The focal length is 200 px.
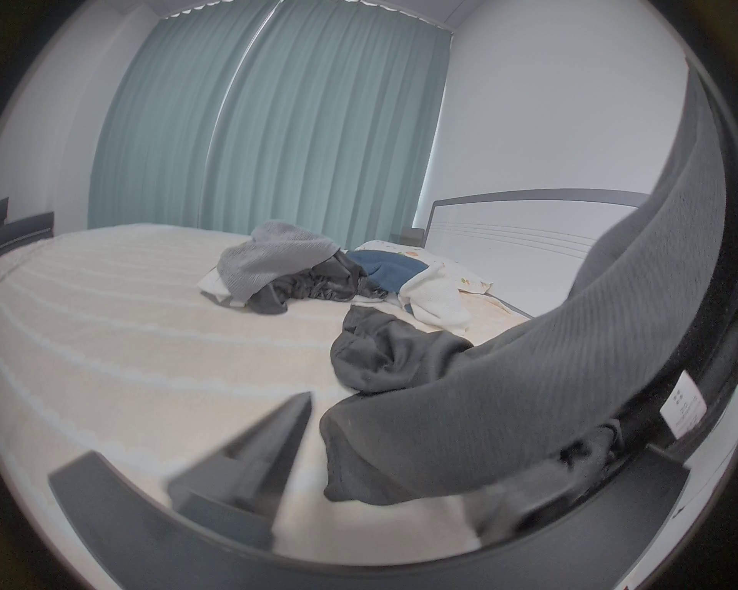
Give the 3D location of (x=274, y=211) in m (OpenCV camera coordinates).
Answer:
(-0.695, -0.618, 1.324)

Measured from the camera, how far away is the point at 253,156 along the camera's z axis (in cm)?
114.4

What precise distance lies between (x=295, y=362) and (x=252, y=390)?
0.056 meters

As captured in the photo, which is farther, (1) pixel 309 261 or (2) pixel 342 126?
(2) pixel 342 126

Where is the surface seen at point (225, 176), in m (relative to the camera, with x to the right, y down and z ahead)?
(-1.063, -0.878, 1.144)

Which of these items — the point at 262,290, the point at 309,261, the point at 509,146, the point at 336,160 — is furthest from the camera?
the point at 336,160

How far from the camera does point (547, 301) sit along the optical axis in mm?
477

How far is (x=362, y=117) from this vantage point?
119.7 cm

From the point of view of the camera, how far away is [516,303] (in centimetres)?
58.4

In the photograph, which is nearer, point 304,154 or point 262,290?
point 262,290

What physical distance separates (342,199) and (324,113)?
0.695m

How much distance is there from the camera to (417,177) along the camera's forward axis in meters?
1.451

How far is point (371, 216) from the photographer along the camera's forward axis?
152.3 cm

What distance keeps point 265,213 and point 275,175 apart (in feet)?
0.962

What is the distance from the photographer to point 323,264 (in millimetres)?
357

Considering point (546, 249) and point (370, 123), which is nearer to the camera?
point (546, 249)

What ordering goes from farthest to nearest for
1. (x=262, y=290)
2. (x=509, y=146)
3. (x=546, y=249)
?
(x=509, y=146)
(x=546, y=249)
(x=262, y=290)

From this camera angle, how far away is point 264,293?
0.266 meters

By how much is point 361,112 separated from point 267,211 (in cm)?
104.6

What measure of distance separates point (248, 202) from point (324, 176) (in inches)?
23.32

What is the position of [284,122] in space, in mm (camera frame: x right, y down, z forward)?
(-611, -1258, 1102)

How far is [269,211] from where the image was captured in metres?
1.315

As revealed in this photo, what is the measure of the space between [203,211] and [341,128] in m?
1.217
